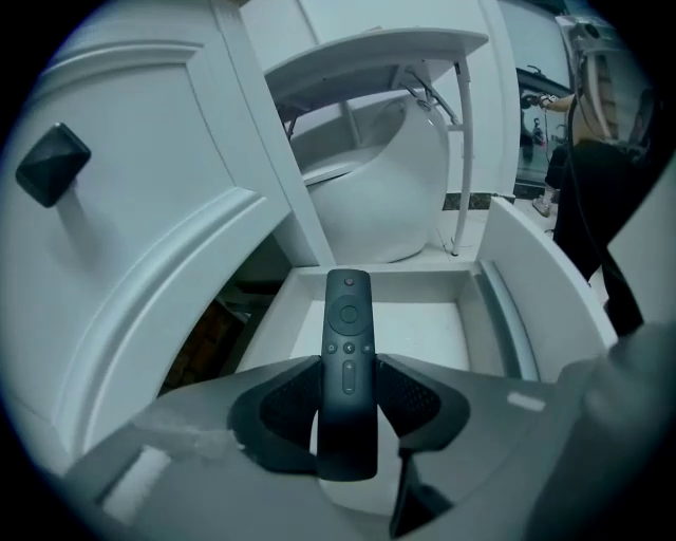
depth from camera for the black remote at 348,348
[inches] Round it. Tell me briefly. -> About 4 in from the camera.
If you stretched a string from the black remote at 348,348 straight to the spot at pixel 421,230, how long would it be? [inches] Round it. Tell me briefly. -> Roughly 22 in in a straight line.
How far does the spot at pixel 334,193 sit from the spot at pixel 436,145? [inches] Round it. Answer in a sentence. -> I get 13 in.
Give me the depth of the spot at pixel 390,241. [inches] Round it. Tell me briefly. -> 20 in.
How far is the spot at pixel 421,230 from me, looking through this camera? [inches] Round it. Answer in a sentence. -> The spot at pixel 421,230 sits about 21 in away.
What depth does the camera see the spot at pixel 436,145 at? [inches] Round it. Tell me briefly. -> About 14 in.
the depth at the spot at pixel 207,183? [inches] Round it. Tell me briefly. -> Roughly 3 in.
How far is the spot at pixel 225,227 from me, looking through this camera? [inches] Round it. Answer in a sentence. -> It's 4 in away.
